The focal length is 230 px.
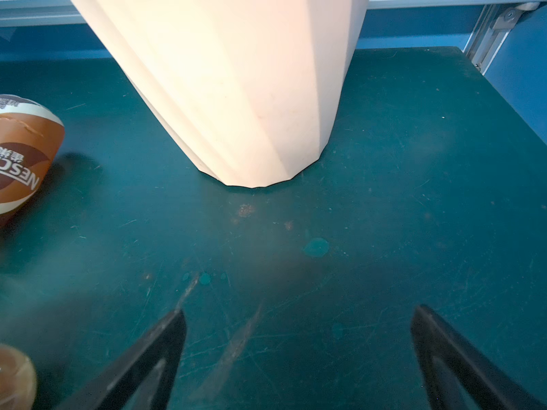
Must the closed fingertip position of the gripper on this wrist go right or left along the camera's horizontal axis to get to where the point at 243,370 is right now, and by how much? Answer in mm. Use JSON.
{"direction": "left", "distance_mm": 23}

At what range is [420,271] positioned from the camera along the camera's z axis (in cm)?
16.0

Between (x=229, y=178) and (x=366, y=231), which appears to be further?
(x=229, y=178)

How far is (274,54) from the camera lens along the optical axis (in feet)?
0.37

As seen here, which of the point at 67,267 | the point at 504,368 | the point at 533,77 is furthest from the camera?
the point at 533,77

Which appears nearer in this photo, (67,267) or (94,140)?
(67,267)

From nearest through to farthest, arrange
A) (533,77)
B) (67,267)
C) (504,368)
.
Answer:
(504,368), (67,267), (533,77)

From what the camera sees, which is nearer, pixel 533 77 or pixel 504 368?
pixel 504 368

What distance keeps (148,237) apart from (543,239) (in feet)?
1.02

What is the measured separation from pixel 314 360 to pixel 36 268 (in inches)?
8.61

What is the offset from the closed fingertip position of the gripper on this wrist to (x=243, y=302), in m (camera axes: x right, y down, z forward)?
(-0.026, 0.017, 0.067)

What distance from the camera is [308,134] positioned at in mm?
171

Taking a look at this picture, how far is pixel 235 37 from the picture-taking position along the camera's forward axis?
10.2 centimetres

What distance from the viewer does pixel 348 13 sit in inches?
4.43

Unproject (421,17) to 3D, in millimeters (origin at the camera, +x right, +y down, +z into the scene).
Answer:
(219, -260, 311)

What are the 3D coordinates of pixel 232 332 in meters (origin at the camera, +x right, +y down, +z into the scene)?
(-0.026, 0.076, 0.155)

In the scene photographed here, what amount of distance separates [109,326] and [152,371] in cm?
10.4

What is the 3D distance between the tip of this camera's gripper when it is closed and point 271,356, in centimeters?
6.4

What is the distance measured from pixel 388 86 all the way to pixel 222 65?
260mm

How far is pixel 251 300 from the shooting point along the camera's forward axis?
0.16m

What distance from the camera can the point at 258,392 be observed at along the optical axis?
0.451 ft

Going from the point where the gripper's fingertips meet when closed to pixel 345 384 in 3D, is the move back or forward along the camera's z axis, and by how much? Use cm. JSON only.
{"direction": "forward", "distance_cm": 3.7}

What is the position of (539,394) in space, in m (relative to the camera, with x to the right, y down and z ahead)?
(0.145, 0.097, 0.120)

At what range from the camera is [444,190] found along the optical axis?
0.633 ft

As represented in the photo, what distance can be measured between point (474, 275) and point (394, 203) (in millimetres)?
71

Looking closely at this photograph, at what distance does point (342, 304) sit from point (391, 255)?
0.170ft

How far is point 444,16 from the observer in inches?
12.09
